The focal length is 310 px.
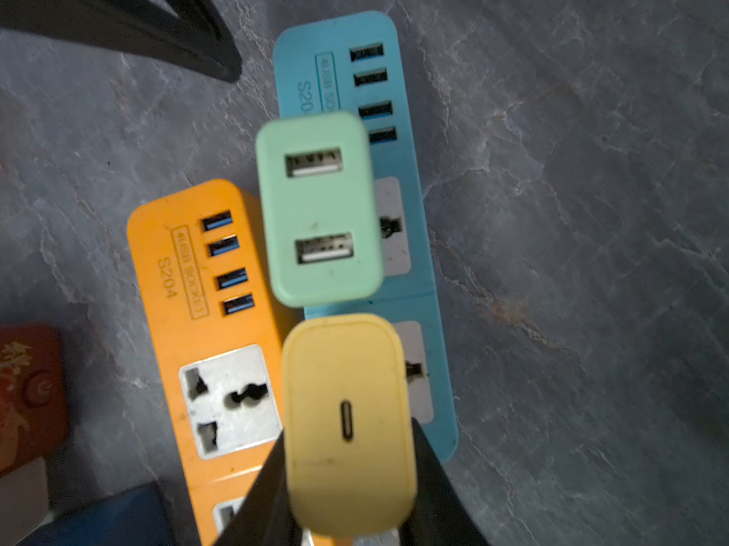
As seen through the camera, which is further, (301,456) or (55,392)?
(55,392)

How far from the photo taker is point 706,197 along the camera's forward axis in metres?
0.141

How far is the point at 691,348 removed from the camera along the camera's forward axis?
0.140 meters

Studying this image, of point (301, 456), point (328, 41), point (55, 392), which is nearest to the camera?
point (301, 456)

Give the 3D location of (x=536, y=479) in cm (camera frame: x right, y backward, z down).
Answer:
(7.4, -13.9, 8.3)

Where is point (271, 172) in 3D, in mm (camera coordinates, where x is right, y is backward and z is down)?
(-21, -68, -22)

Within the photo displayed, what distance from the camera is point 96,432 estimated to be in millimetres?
139

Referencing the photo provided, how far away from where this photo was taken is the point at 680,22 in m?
0.142

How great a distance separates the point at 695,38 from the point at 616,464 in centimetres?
17.6

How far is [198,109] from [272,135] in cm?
10.3

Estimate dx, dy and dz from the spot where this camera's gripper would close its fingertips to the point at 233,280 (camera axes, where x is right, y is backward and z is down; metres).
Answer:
(-0.042, -0.013, -0.047)

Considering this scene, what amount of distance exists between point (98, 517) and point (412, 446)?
14.7 centimetres

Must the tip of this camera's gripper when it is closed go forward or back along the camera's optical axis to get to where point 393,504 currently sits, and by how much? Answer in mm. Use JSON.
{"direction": "back", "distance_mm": 34}

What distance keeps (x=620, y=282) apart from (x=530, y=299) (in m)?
0.039

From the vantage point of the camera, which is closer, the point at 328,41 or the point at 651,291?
the point at 328,41

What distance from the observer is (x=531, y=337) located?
140 millimetres

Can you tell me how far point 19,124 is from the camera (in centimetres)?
14.1

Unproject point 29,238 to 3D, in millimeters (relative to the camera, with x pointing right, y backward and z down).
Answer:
(-167, -141, -16)

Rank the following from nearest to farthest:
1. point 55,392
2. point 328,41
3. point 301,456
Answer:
point 301,456 → point 328,41 → point 55,392

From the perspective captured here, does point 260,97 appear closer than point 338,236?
No

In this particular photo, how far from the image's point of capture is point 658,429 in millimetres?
140

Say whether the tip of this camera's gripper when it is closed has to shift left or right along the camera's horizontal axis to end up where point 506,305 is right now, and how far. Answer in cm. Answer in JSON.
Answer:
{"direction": "right", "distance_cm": 6.8}

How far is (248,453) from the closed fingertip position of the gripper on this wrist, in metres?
0.039

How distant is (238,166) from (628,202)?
0.175 meters

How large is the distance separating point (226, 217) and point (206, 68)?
0.044 metres

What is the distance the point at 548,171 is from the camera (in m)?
0.141

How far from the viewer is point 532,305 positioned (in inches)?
5.52
